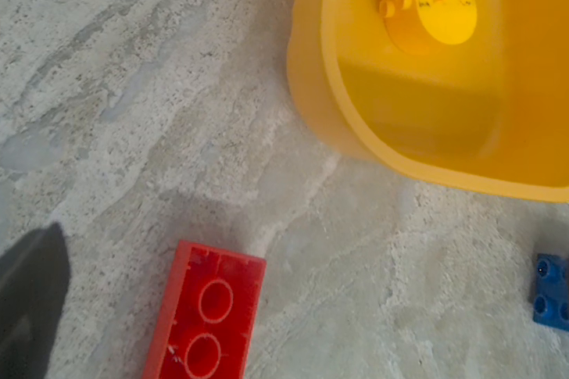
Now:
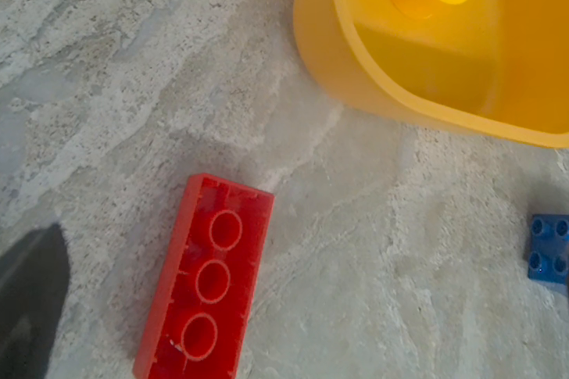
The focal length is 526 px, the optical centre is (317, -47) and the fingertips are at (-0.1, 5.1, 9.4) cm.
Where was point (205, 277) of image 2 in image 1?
[195, 352]
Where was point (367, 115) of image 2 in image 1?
[364, 162]
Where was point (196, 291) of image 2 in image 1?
[186, 369]
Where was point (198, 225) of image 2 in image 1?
[187, 297]
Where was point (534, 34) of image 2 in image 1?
[538, 69]
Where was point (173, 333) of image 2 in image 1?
out of view
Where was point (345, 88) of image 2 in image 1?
[339, 138]
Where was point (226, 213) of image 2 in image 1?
[216, 283]
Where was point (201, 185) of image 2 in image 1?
[190, 254]
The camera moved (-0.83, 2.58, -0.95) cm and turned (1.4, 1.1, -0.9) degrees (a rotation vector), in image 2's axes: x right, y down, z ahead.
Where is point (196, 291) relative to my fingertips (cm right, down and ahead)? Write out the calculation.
Match in image 1: (186, 369)
Lens distortion: small
Corrected for the turn = (186, 369) rotated by (-1.4, -1.1, 0.9) degrees = (166, 390)
Disparity in y = 390 - 291 = 99 px
Pixels from centre = 390 - (-47) = 437 px
Depth = (focal length * move down - pixels from centre * move ahead) / disparity = (526 * 2.58 - 437 * (-0.95)) / 99 = (1357.08 - (-415.15)) / 99 = 1772.23 / 99 = 17.9 cm
Right of the camera: about -4.1 cm
Down from the camera: about 10.7 cm
From the fingertips = (right, down, depth) - fingertips = (-4.1, 10.7, 17.9) - (-0.1, 5.1, 9.4) = (-4.0, 5.6, 8.5) cm
Between the fingers? no
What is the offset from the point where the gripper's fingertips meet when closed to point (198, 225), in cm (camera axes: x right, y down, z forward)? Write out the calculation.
Match in image 1: (187, 297)
Lens distortion: small
Corrected for the turn = (187, 297) rotated by (-1.4, -1.1, 0.9) degrees = (168, 315)
Disparity in y = 315 - 225 = 90 px
Pixels from centre = 315 - (-47) = 362 px
Depth = (focal length * move down - pixels from centre * move ahead) / disparity = (526 * 2.58 - 362 * (-0.95)) / 90 = (1357.08 - (-343.9)) / 90 = 1700.98 / 90 = 18.9 cm
Right of the camera: about -4.3 cm
Down from the camera: about 9.1 cm
From the fingertips = (right, down, depth) - fingertips = (-4.3, 9.1, 18.9) - (-0.1, 5.1, 9.4) = (-4.2, 4.0, 9.5) cm
Between the fingers? no
